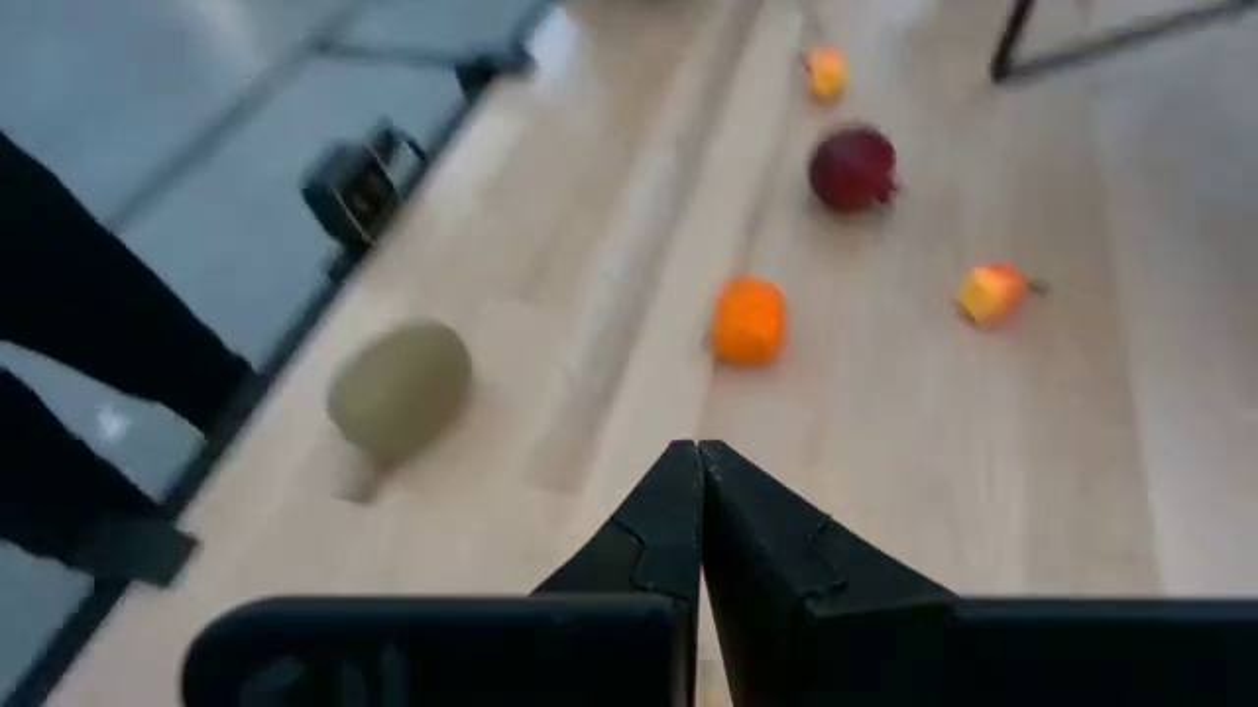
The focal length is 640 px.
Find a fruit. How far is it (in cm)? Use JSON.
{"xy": [854, 156], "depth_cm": 35.2}
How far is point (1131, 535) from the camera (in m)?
0.257
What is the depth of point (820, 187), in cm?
36.9
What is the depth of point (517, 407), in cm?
32.5
